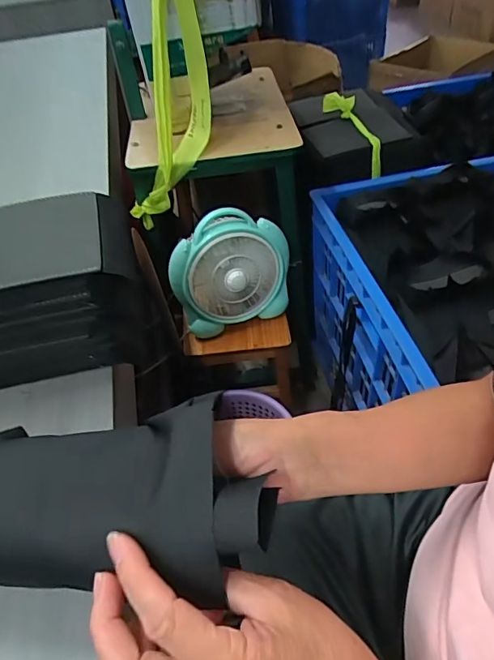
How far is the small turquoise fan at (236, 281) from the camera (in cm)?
95.8
